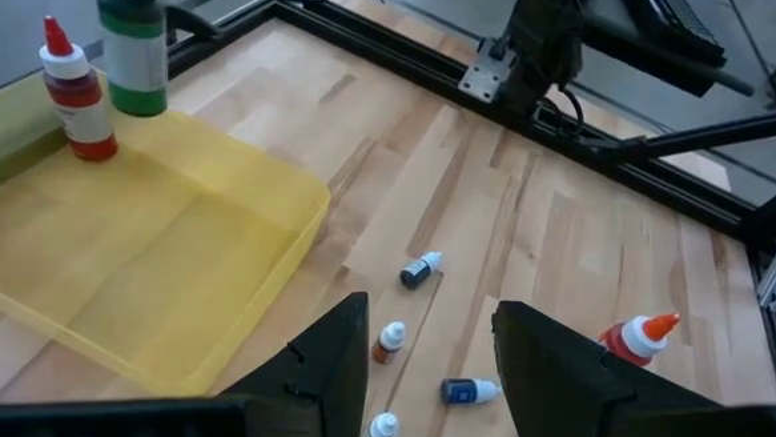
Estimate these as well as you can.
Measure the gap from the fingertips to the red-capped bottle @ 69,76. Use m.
0.360m
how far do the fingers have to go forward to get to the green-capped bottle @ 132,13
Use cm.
17.9cm
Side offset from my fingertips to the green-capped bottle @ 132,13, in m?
left by 0.164m
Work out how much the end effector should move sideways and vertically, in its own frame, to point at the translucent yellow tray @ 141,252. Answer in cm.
left by 21.6cm / down by 7.2cm
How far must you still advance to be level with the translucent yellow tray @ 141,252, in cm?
22.1cm
